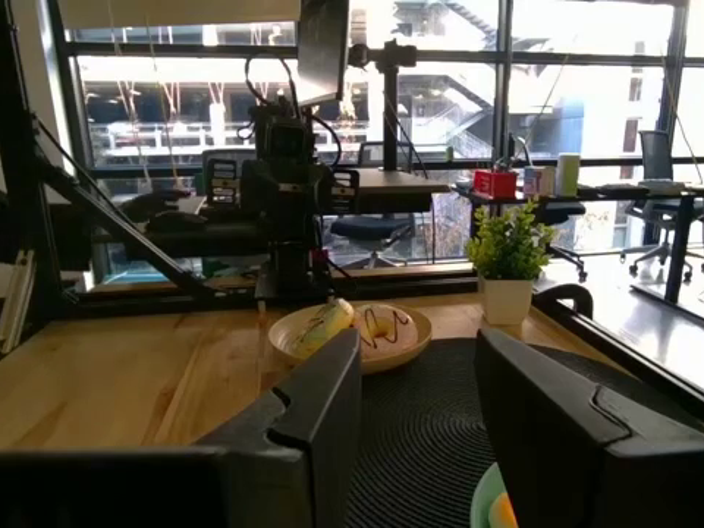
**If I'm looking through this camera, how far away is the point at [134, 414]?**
477 millimeters

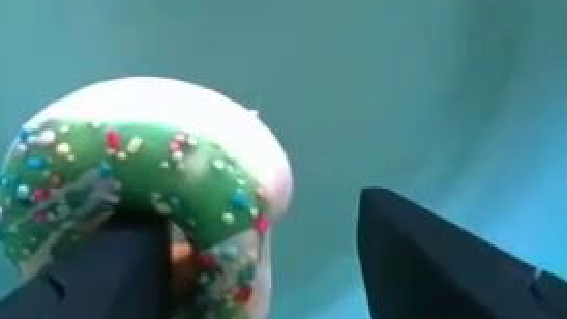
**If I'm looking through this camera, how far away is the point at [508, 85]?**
120 millimeters

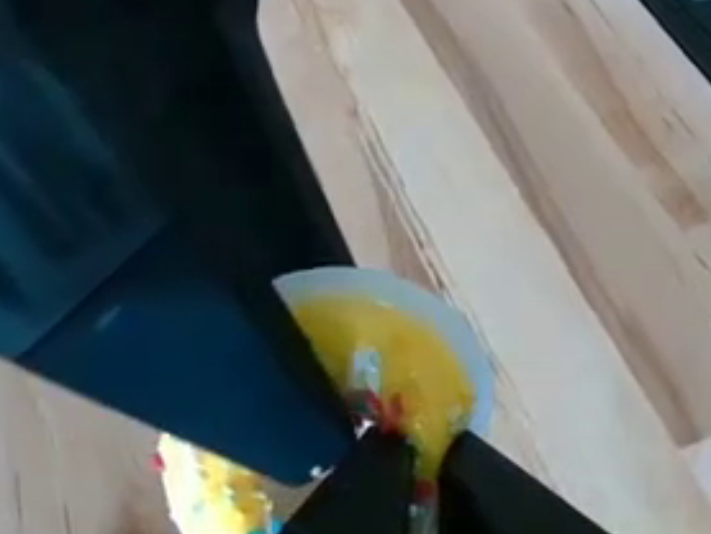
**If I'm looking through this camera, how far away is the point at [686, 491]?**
242 millimeters

